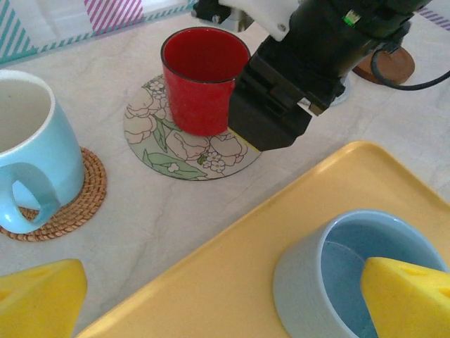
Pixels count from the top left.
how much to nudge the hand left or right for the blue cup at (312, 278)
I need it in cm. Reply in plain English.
5.7 cm to the right.

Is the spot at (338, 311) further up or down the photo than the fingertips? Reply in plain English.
In the photo, the spot at (338, 311) appears further down.

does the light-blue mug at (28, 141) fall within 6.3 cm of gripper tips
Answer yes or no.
No.

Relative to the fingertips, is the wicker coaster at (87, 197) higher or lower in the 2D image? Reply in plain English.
In the 2D image, the wicker coaster at (87, 197) appears higher than the fingertips.

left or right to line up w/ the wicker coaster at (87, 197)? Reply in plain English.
The answer is left.

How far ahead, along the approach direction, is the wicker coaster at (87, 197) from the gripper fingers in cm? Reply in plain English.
Approximately 16.2 cm.

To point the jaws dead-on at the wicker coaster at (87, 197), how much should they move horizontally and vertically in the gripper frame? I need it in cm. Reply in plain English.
Move the gripper 13.1 cm to the left and 7.0 cm down.

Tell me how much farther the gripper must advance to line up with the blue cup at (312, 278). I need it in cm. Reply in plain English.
5.7 cm.

